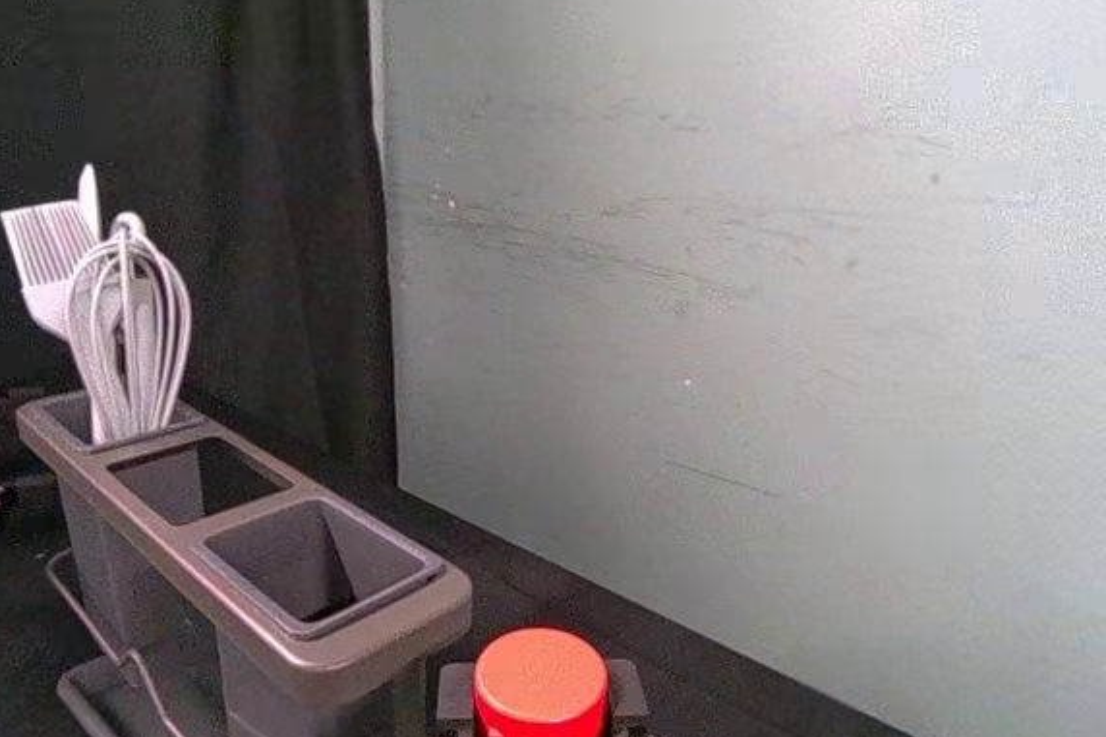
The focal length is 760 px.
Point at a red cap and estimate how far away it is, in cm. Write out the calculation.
Pixel: (542, 707)
Edge pixels: (474, 713), (610, 713)
Span in pixels = 610 − 474 = 136 px
Real span ≈ 2.5 cm
Depth = focal length × real span / span in pixels = 760 × 2.5 / 136 = 14.0 cm
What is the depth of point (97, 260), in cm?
28.9
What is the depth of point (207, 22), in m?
0.811
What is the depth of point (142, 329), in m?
0.333
